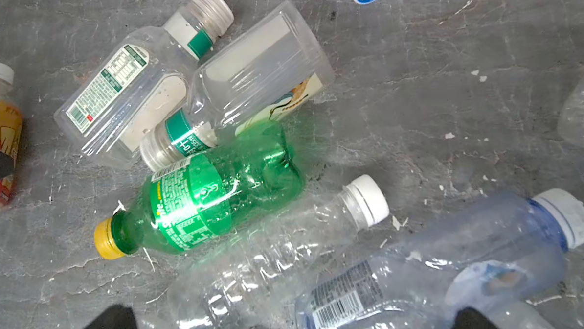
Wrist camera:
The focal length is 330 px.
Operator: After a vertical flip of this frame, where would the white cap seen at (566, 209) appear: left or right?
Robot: right
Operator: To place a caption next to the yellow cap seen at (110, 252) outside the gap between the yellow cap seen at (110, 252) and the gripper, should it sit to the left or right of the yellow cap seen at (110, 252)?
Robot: left
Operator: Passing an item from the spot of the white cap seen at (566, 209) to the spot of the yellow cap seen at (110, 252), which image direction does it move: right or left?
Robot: left
